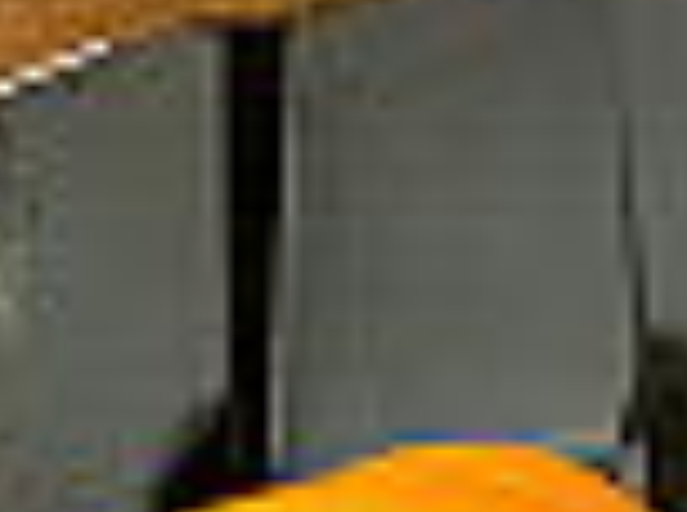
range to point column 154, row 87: 24.0in
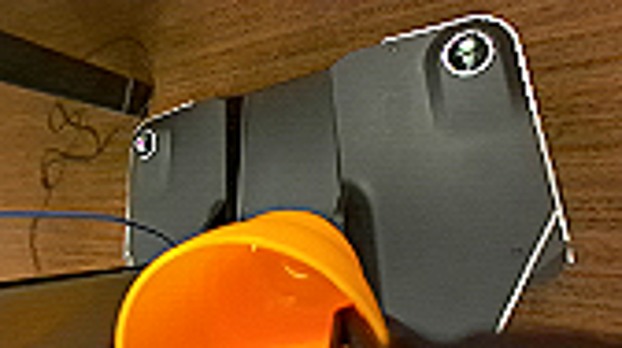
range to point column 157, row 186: 23.6in
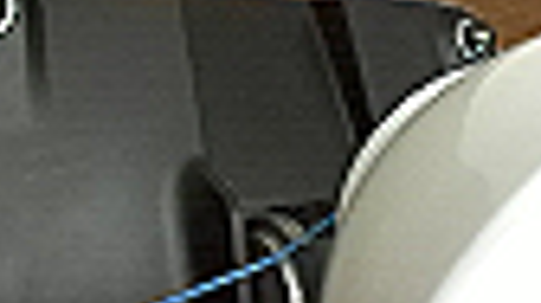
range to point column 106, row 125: 18.3in
